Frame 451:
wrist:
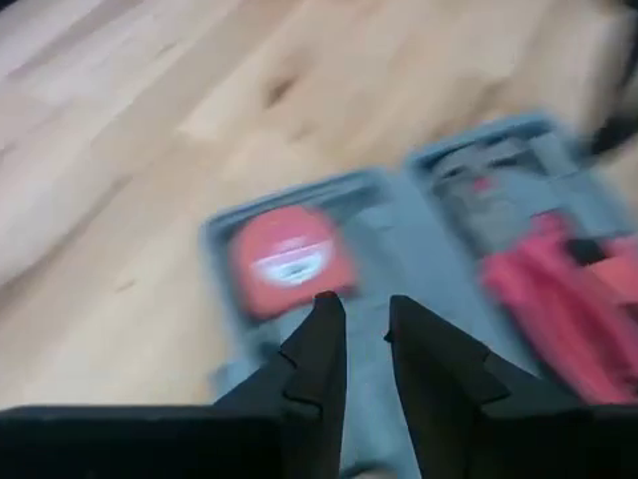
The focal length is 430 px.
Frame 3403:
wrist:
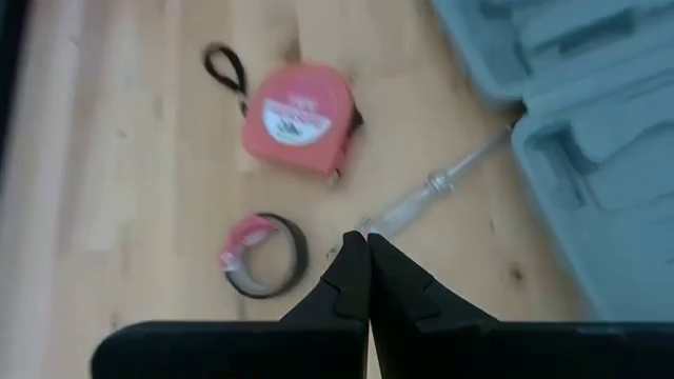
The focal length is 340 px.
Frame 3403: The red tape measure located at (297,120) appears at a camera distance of 18 centimeters.
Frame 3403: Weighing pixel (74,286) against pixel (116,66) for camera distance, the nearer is pixel (74,286).
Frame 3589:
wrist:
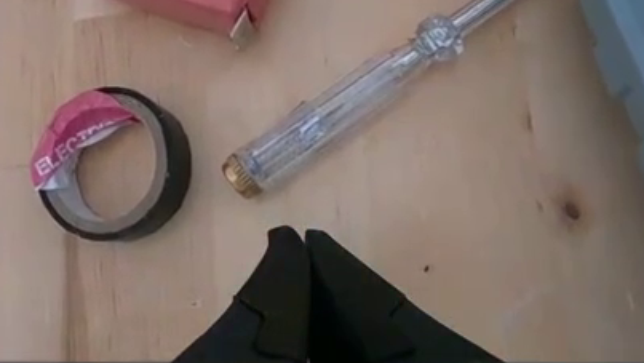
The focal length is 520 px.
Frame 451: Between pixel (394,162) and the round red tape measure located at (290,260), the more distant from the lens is pixel (394,162).
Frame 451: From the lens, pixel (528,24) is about 35 centimeters away.
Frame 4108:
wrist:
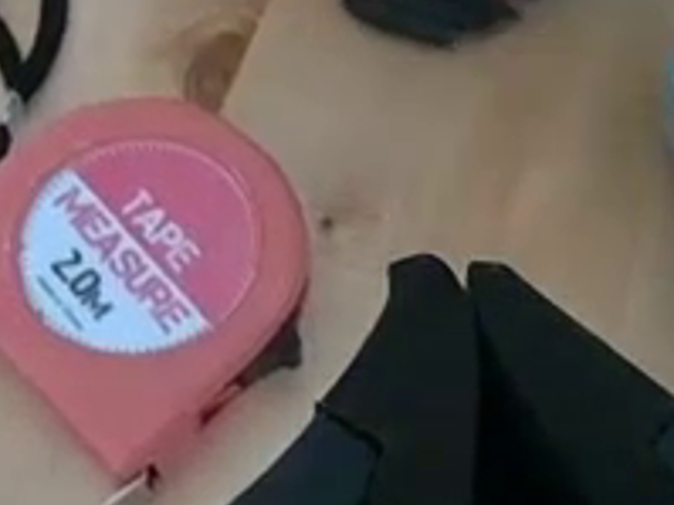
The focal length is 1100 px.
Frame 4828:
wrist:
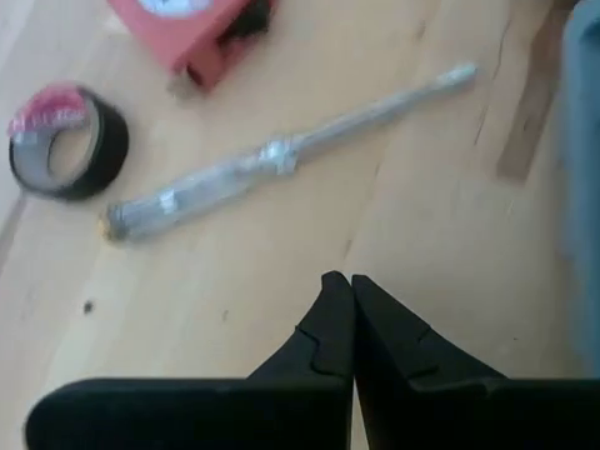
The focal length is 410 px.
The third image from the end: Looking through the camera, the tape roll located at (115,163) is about 15 centimeters away.
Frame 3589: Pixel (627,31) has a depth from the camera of 12 centimeters.
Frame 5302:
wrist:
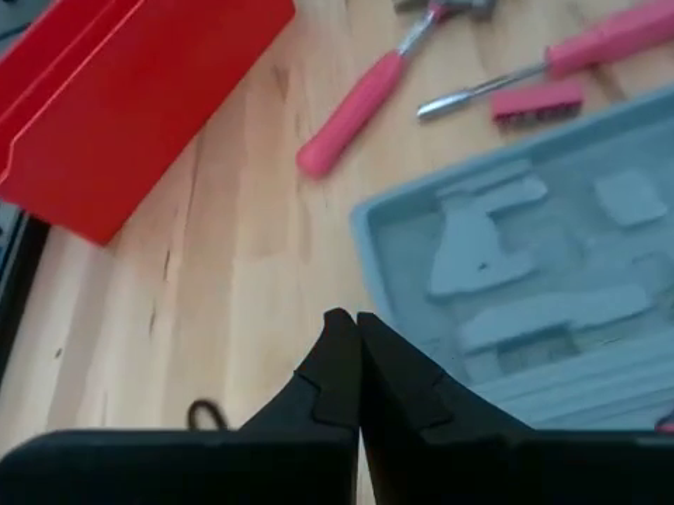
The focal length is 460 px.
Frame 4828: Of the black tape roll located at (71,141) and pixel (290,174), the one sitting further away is the black tape roll located at (71,141).
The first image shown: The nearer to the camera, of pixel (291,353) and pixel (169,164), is pixel (291,353).
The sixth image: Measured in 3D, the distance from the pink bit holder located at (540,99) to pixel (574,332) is 15 centimeters.
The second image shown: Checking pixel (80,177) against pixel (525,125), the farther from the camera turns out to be pixel (80,177).
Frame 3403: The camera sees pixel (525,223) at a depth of 16 centimeters.
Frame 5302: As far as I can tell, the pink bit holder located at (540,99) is 27 centimeters from the camera.
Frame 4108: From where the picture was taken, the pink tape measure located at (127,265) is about 19 centimeters away.
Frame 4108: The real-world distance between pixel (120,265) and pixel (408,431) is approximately 12 centimeters.
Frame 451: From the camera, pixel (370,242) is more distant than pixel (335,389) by 18 centimeters.
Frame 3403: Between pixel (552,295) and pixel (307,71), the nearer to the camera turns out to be pixel (552,295).
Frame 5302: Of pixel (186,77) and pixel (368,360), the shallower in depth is pixel (368,360).
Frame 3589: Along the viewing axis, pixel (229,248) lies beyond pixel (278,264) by 6 centimeters.
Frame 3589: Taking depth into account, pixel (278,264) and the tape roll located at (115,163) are 9 centimeters apart.
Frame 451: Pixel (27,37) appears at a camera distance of 32 centimeters.
